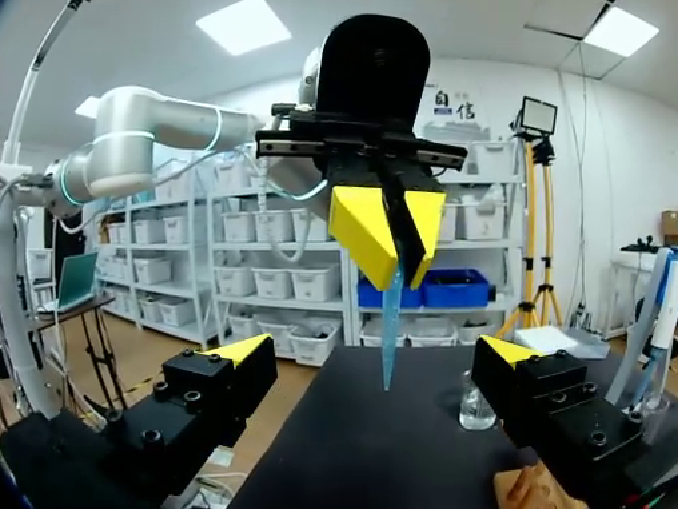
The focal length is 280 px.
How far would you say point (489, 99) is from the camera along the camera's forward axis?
6.394 ft

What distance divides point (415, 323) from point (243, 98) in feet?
9.169

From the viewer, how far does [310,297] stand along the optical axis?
77.95 inches

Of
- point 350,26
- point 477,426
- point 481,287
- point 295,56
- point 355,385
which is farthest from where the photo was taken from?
point 295,56

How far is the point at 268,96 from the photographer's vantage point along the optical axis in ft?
8.235

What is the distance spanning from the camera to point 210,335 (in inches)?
93.17

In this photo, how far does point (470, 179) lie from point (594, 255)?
62.19 inches

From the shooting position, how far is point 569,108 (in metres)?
1.711

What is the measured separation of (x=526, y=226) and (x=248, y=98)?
284.4 cm

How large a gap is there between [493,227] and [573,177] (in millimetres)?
1238

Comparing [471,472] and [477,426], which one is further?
[477,426]

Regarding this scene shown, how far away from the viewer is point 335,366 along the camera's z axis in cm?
60.4

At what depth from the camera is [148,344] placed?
2.284 m

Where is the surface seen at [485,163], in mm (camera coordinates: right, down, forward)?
(935, -588, 1579)

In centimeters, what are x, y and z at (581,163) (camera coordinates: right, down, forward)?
(216.2, -80.9, 174.1)

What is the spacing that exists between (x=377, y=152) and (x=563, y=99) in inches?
115.45

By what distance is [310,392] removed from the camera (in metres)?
0.501

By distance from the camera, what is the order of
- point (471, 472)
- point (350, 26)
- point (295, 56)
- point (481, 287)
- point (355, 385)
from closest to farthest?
point (350, 26)
point (471, 472)
point (355, 385)
point (481, 287)
point (295, 56)

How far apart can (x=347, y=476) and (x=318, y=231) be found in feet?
5.688

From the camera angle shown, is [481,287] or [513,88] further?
[513,88]

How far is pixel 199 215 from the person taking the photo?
2354mm

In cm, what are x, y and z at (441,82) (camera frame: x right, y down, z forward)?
(87.0, -154.1, 205.3)
